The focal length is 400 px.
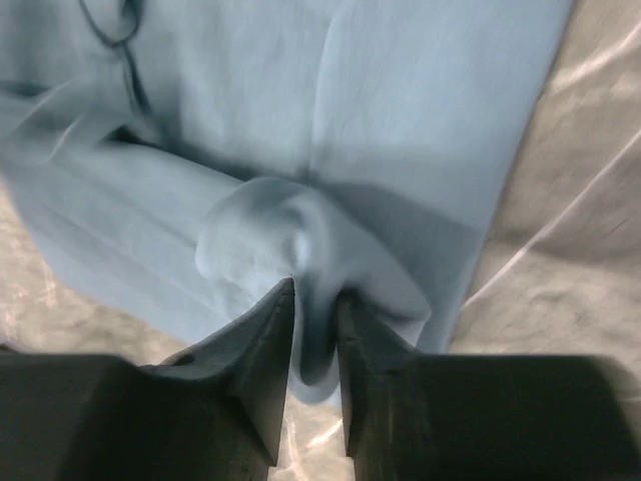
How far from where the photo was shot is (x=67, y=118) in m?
0.20

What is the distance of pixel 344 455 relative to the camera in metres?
0.07

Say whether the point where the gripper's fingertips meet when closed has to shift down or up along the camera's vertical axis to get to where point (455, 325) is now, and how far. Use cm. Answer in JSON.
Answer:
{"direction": "down", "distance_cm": 2.4}

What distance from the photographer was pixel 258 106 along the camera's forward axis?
0.594ft

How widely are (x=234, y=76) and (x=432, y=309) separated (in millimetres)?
141

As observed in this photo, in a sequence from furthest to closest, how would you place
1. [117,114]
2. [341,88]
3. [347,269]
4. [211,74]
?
[117,114]
[211,74]
[341,88]
[347,269]

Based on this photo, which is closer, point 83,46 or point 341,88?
point 341,88

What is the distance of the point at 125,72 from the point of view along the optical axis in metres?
0.20

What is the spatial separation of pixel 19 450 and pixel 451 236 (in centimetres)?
15.8

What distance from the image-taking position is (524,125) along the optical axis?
138mm

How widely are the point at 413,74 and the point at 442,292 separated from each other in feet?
0.31

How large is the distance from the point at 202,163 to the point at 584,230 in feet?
0.59

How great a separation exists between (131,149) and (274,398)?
169mm

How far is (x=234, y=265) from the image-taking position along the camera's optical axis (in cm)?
16.4

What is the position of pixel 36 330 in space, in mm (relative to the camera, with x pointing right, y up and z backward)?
(-336, -105, -448)

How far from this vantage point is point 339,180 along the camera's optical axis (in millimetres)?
178

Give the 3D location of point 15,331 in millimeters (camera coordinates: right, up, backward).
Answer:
(-386, -114, -480)

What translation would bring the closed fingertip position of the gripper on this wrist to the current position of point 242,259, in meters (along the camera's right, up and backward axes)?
(-0.030, 0.010, -0.011)

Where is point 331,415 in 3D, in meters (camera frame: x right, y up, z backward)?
(0.002, -0.124, -0.276)

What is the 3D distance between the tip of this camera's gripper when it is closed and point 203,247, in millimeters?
56

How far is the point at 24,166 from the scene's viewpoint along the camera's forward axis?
215 millimetres

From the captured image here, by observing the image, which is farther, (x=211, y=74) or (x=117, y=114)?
(x=117, y=114)

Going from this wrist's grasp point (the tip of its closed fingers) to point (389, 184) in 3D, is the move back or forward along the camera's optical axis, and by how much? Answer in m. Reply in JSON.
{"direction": "forward", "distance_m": 0.019}

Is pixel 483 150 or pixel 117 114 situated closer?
pixel 483 150

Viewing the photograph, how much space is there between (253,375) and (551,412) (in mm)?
49

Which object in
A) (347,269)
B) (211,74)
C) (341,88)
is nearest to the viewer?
(347,269)

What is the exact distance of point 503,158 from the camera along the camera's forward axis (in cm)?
14.6
